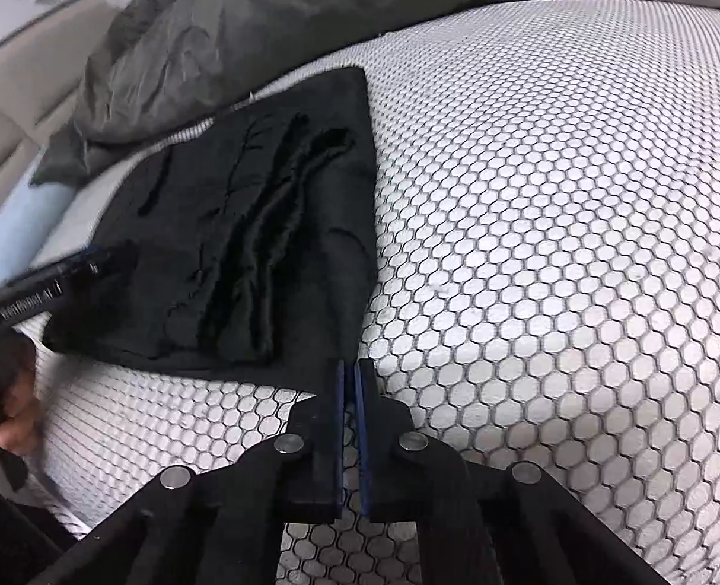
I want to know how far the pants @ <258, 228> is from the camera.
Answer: 0.179 m
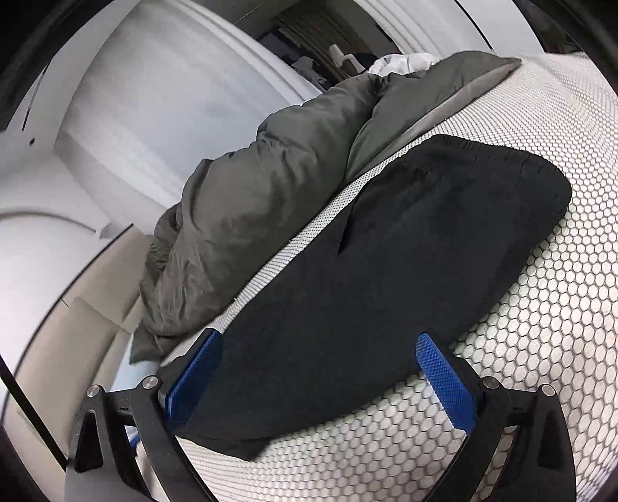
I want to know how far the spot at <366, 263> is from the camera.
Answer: 0.252 m
